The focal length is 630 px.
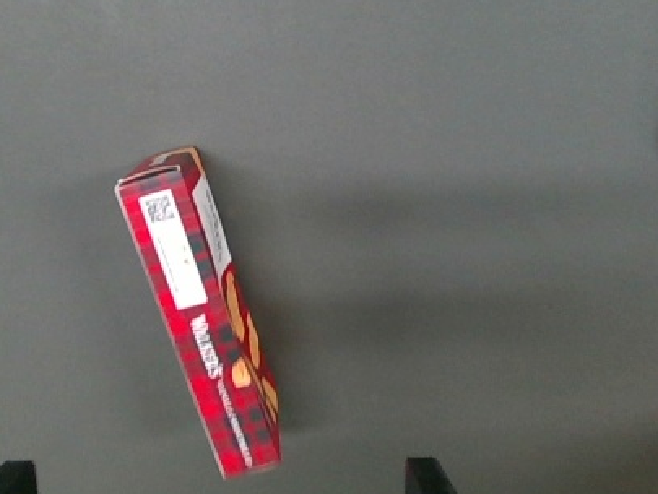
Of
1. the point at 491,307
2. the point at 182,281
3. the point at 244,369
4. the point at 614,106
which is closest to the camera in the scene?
the point at 182,281

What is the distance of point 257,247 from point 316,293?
5.9 cm

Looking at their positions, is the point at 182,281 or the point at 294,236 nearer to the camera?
the point at 182,281

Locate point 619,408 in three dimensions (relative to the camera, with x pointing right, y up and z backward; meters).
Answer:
(0.240, -0.135, -0.547)

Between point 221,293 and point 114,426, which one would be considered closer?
point 221,293

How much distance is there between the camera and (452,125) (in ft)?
1.528

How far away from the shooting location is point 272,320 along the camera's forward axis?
19.64 inches

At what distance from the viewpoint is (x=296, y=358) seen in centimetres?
51.0

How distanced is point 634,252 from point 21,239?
0.470 metres

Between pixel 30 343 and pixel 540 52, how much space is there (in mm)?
444

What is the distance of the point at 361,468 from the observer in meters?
0.546

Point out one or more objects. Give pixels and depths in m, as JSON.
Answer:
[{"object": "red cookie box", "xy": [202, 316], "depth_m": 0.394}]

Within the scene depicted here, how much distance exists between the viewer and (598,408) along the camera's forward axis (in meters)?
0.545

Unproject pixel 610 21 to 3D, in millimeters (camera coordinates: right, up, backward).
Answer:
(190, 153, -454)

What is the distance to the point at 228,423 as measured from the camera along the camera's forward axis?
0.420 m

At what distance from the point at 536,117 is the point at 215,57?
233 millimetres

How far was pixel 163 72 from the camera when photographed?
0.437m

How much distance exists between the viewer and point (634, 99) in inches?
18.56
